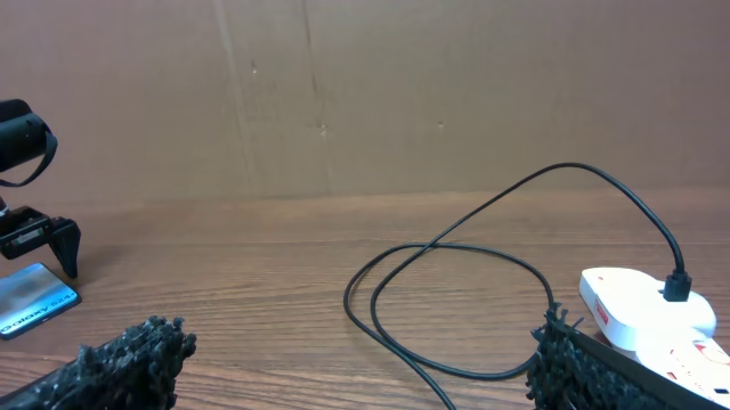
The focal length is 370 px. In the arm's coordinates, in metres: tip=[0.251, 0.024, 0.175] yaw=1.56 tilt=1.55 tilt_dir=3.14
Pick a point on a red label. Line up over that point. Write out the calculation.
Red label: pixel (599, 308)
Where the gripper would land: below the image
Offset right in the image ≈ 0.177 m
Offset up in the image ≈ 0.164 m
Image right, in the arm's axes = (cos(yaw), sin(yaw)) = (cos(1.56), sin(1.56)) = (0.011, 1.000)
Image up, in the arm's axes = (-sin(yaw), cos(yaw)) = (-1.000, 0.011)
Move = offset right × image right + offset up × image up = 0.177 × (0.011, 1.000) + 0.164 × (-1.000, 0.011) = (-0.162, 0.179) m
Target = tip + move = (0.251, 0.024) + (-0.162, 0.179) = (0.089, 0.203) m
Distance to move = √((-0.162)² + 0.179²) = 0.241 m
Lined up to begin with (within 0.02 m)? 0.241 ≥ 0.02, so no
